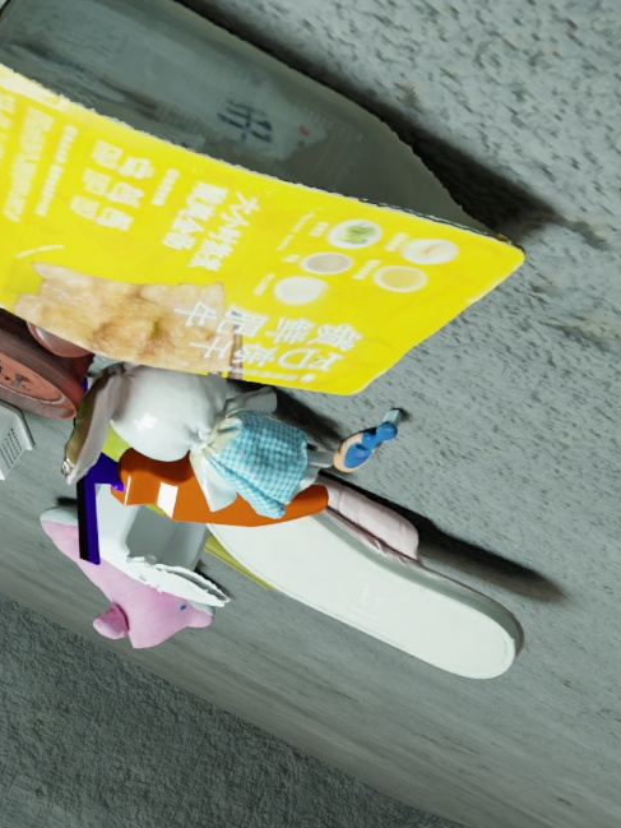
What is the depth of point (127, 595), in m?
1.37
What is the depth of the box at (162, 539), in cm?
105.1
